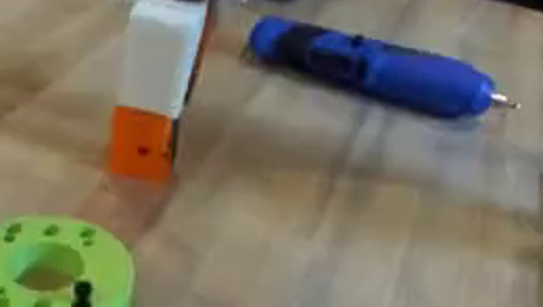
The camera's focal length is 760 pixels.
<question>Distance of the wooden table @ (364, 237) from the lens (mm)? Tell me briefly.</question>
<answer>The camera sees the wooden table @ (364, 237) at a depth of 480 mm.</answer>
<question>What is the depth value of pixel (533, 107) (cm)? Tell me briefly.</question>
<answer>From where the picture was taken, pixel (533, 107) is about 69.8 cm away.</answer>
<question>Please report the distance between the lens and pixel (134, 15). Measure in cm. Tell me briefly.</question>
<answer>Pixel (134, 15) has a depth from the camera of 39.4 cm.</answer>
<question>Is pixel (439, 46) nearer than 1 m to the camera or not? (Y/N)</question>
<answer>Y</answer>
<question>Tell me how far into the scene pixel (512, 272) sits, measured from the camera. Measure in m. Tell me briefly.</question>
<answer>In this image, the depth of pixel (512, 272) is roughly 0.479 m.</answer>
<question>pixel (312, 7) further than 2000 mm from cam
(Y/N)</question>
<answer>N</answer>
